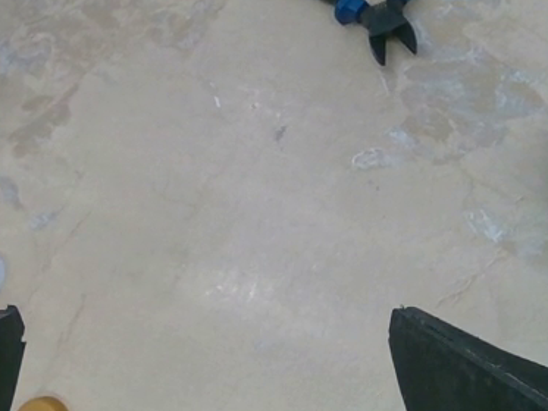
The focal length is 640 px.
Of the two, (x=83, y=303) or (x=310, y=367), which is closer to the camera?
(x=310, y=367)

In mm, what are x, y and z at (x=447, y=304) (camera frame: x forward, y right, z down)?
(378, 98, 56)

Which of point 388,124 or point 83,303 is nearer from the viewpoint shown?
point 388,124

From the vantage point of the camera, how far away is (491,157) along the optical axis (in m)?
0.39

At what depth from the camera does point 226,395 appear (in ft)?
1.31

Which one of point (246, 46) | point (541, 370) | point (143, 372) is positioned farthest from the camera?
point (246, 46)

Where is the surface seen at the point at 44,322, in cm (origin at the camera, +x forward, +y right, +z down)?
(44.6, -16.4, 8.3)

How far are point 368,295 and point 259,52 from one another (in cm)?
18.3

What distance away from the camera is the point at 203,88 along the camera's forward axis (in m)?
0.45

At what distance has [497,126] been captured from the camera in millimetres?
391

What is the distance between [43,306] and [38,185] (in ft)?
0.30

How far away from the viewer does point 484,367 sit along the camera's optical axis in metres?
0.10

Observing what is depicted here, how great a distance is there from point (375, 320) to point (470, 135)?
125 millimetres

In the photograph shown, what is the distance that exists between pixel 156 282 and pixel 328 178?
134 mm

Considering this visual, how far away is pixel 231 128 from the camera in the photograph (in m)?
0.44

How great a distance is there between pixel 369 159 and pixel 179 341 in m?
0.17

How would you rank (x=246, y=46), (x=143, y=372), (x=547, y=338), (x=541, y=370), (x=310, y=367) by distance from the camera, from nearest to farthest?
(x=541, y=370) → (x=547, y=338) → (x=310, y=367) → (x=143, y=372) → (x=246, y=46)

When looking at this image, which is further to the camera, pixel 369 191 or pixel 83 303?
pixel 83 303

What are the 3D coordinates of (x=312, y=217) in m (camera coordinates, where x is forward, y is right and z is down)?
(0.410, 0.023, 0.008)

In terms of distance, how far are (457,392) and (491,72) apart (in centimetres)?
32.3

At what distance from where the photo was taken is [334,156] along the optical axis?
1.361 feet

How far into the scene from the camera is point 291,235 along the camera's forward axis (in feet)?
1.35

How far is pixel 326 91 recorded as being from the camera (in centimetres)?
42.5
